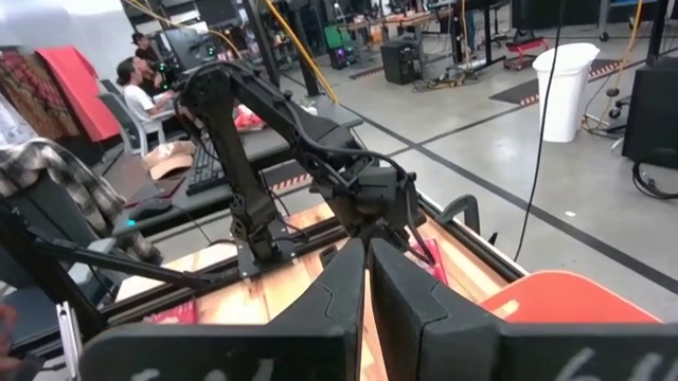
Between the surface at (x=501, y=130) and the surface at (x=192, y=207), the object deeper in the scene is the surface at (x=501, y=130).
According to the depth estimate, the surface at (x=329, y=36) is 597 cm from the camera.
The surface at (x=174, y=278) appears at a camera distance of 69 cm.
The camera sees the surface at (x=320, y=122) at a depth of 49 cm.
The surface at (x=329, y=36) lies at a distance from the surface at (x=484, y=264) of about 608 cm.
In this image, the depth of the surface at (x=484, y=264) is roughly 61 cm.
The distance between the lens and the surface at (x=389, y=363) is 8 cm.
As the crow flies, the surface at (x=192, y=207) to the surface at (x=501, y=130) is 285 cm.
